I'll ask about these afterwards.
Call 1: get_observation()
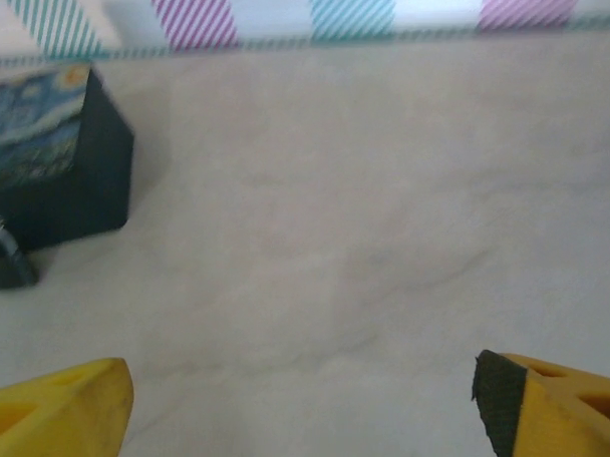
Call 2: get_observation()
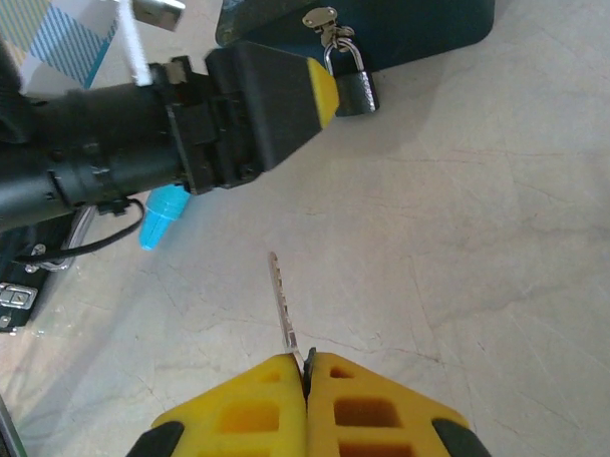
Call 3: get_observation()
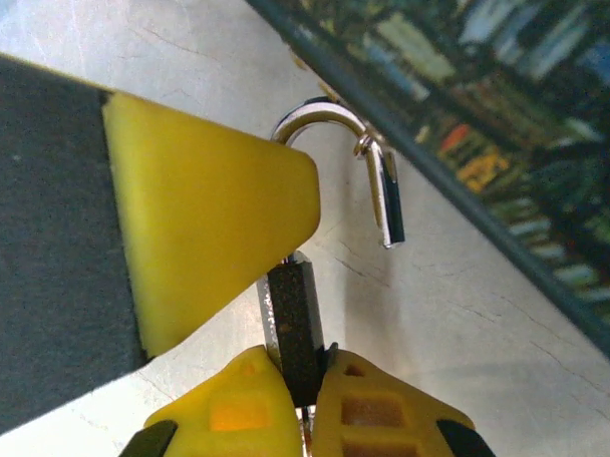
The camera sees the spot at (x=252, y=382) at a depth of 7.6cm.
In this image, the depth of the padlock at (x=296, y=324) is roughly 8.3cm.
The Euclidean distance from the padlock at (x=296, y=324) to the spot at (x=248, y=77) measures 8.8cm.
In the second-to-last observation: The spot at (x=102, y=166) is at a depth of 18.0cm.
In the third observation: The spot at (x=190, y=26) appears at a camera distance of 14.2cm.
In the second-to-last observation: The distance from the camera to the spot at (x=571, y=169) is 19.4cm.
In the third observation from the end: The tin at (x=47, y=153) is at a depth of 26.8cm.
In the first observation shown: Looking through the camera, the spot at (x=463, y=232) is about 27.9cm away.
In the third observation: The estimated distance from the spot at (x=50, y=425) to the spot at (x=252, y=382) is 17.2cm.
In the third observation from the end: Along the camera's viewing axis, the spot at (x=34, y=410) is 6.8cm out.
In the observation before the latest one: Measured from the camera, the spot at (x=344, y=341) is 23.6cm away.
